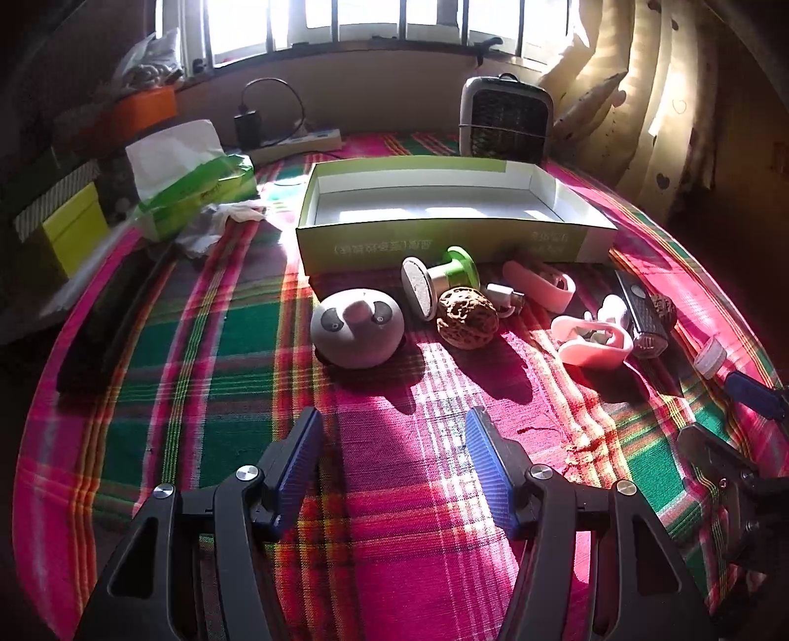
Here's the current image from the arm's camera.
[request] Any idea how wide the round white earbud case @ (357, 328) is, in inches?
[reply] 1.8 inches.
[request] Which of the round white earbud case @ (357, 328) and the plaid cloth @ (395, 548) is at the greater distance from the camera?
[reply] The round white earbud case.
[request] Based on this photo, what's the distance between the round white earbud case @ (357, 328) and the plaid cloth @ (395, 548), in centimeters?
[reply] 9.4 centimeters.
